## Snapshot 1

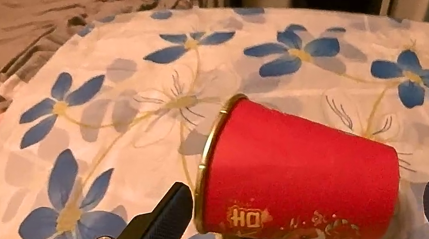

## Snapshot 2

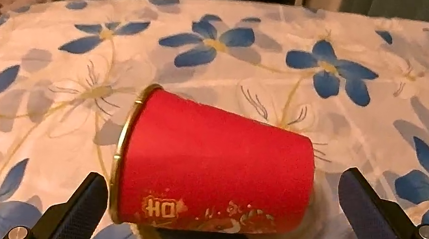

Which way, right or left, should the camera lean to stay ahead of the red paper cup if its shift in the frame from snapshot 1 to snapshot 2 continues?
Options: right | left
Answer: left
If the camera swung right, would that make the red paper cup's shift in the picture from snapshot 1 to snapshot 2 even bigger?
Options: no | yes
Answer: yes
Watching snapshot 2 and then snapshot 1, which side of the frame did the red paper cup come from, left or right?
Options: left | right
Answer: left
